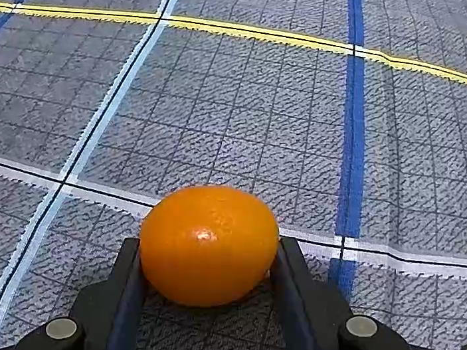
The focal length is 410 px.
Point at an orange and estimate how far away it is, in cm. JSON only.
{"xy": [208, 245], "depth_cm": 9.9}
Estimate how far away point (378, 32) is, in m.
0.205
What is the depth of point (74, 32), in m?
0.212
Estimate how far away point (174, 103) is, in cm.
17.3
